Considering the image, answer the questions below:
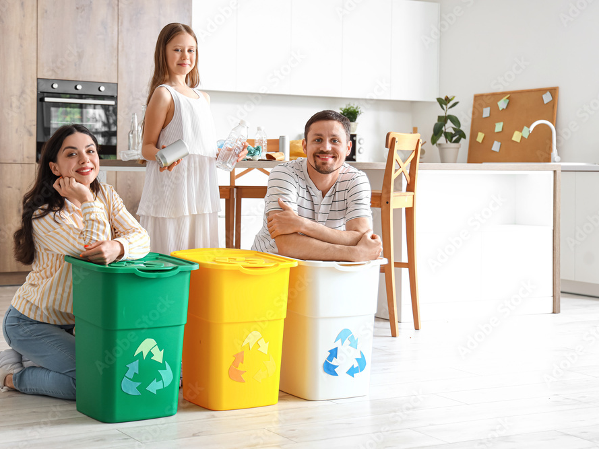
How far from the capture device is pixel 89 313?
2017 mm

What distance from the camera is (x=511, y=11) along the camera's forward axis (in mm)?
5655

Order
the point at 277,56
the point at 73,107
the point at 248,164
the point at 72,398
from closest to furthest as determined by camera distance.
the point at 72,398
the point at 248,164
the point at 73,107
the point at 277,56

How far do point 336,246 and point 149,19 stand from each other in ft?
10.5

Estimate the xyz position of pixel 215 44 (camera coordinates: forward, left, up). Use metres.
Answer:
(5.61, 0.66, 1.42)

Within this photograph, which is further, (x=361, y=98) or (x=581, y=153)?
(x=361, y=98)

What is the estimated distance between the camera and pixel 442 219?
3.86 m

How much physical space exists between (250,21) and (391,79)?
1.38 metres

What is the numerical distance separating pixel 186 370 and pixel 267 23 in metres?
4.05

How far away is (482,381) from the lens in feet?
8.54

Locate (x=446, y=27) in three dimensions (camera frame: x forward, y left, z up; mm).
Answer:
(6349, -1313, 1764)

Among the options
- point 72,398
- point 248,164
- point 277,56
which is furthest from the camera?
point 277,56

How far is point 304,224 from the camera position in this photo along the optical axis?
2375mm

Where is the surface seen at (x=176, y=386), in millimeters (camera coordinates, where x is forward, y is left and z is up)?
(2099, 363, -478)

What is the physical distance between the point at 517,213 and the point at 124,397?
2.94 meters

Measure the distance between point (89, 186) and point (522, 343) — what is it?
6.77 ft

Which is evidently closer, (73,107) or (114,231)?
(114,231)

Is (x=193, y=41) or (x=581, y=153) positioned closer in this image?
(x=193, y=41)

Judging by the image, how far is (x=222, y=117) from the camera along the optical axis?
237 inches

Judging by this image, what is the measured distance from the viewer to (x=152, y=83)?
262 cm

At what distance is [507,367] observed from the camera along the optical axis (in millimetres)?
2810

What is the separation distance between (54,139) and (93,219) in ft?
1.11

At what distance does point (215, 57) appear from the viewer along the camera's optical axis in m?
5.63
